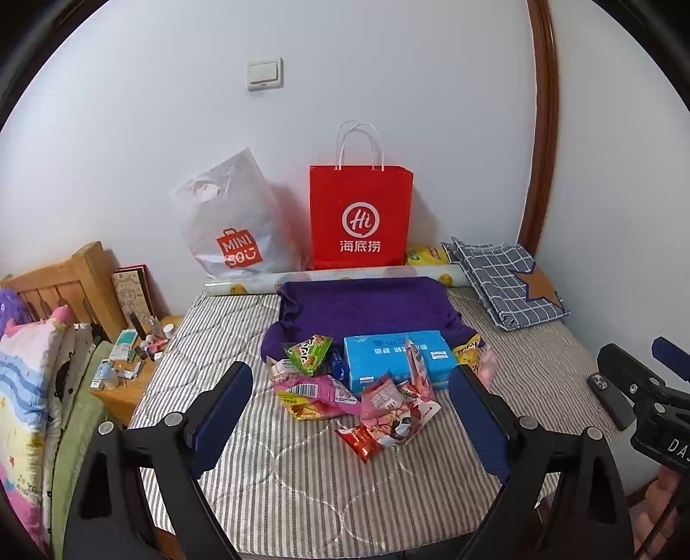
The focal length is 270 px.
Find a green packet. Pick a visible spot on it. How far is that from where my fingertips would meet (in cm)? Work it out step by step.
Where the fingertips would meet: at (349, 362), depth: about 13.1 cm
Green packet: at (307, 354), depth: about 35.4 cm
Ahead = object depth - fingertip depth = 35.4 - 13.1 = 22.3 cm
Right of the fingertips: about -5.8 cm
Down from the fingertips: about 4.9 cm
Total distance = sqrt(ahead^2 + right^2 + down^2) = sqrt(22.3^2 + (-5.8)^2 + 4.9^2) = 23.6 cm
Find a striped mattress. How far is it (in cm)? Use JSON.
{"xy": [286, 489], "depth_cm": 24.0}
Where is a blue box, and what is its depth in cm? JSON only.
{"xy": [370, 354], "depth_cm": 36.1}
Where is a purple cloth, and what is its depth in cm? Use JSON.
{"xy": [339, 309], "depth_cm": 54.9}
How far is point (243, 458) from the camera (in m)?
0.27
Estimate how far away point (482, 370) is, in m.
0.36
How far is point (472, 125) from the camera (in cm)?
56.4
